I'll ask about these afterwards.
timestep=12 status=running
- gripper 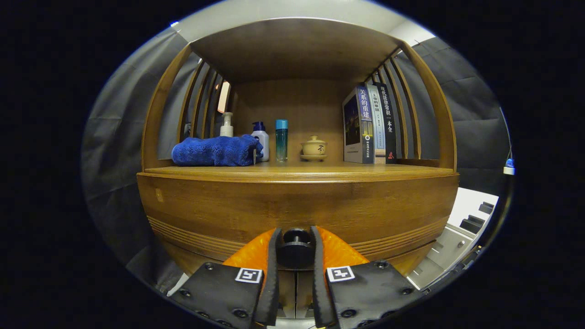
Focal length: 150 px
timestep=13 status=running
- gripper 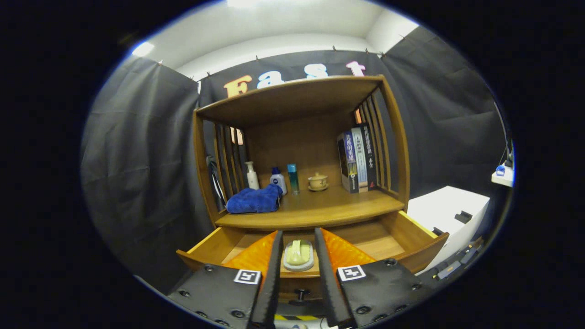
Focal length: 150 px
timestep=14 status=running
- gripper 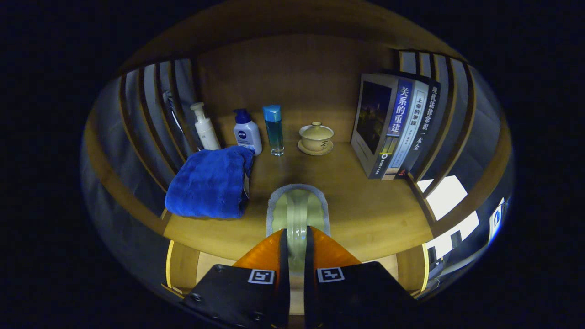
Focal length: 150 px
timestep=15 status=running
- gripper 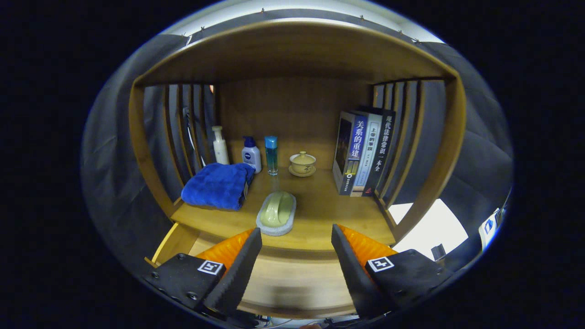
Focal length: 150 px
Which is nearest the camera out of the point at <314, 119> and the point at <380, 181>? the point at <380, 181>
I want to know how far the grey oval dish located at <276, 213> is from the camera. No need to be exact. I'd say 28 cm.
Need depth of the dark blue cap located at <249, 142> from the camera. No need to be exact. Approximately 47 cm.
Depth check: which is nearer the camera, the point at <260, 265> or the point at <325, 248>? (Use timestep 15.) The point at <325, 248>.
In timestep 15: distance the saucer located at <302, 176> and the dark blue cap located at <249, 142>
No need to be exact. It's about 22 cm.
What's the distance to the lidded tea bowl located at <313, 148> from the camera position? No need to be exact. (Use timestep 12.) The camera is 44 cm from the lidded tea bowl located at <313, 148>.
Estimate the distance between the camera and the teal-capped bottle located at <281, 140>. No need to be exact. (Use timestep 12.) It's roughly 46 cm from the lens.
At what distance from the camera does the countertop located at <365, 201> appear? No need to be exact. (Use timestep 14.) Maybe 24 cm.
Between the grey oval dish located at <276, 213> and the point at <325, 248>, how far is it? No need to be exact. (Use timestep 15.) roughly 13 cm
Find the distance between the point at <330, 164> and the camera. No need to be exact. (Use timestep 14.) 33 cm.
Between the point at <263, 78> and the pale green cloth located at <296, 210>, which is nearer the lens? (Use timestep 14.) The pale green cloth located at <296, 210> is nearer the lens.
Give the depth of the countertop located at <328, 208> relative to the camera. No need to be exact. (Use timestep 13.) The depth is 43 cm.
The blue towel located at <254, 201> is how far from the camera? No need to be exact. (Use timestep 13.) About 44 cm.
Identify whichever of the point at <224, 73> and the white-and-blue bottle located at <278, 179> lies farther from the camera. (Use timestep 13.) The point at <224, 73> is farther.
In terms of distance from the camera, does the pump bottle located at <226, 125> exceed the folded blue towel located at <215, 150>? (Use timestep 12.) yep
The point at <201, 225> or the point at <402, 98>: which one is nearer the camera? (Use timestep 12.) The point at <201, 225> is nearer the lens.
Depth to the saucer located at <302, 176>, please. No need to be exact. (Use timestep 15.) That's 47 cm.
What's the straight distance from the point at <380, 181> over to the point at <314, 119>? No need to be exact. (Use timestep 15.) ~32 cm
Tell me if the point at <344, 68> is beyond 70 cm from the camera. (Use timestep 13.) yep
